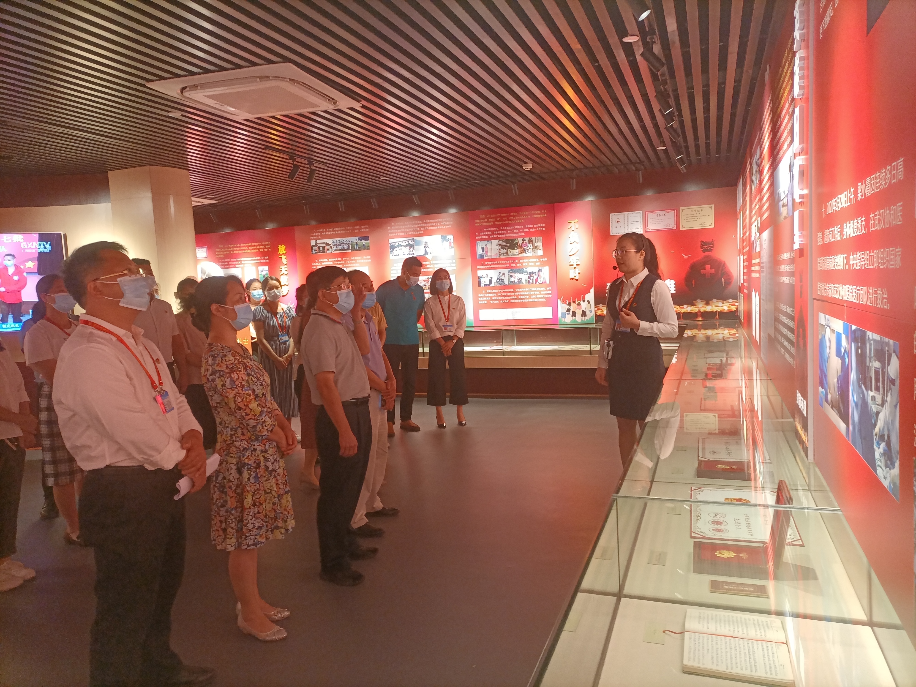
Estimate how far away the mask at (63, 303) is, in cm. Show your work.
Edges: (52, 304), (77, 304)
Physical size: about 14.6 cm
Size in pixels = 77 - 52 = 25 px
Focal length: about 690 px
Distance = focal length * physical size / size in pixels = 690 * 14.6 / 25 = 403.0 cm
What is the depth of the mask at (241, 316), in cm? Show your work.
Edges: (241, 304), (241, 330)
Physical size: about 11.0 cm
Size in pixels = 330 - 304 = 26 px
Distance = focal length * physical size / size in pixels = 690 * 11.0 / 26 = 291.9 cm
